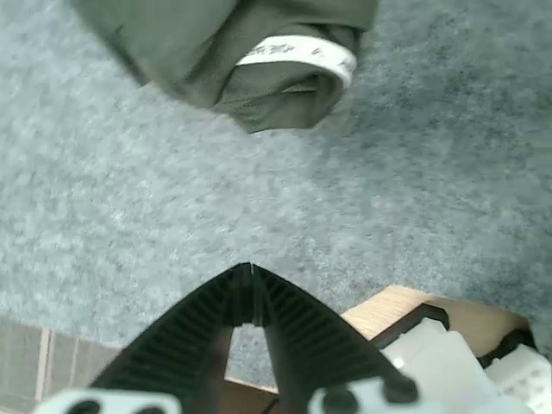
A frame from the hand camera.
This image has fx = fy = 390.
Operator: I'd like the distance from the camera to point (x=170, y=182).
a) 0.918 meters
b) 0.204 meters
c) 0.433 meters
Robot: b) 0.204 meters
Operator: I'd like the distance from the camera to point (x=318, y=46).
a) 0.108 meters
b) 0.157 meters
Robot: b) 0.157 meters
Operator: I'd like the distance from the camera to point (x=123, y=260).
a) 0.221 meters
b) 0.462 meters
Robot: a) 0.221 meters
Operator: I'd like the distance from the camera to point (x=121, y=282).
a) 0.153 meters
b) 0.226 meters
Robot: b) 0.226 meters
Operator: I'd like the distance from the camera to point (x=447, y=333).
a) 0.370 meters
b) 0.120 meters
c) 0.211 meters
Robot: c) 0.211 meters
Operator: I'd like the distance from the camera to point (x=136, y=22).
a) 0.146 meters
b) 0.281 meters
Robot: a) 0.146 meters
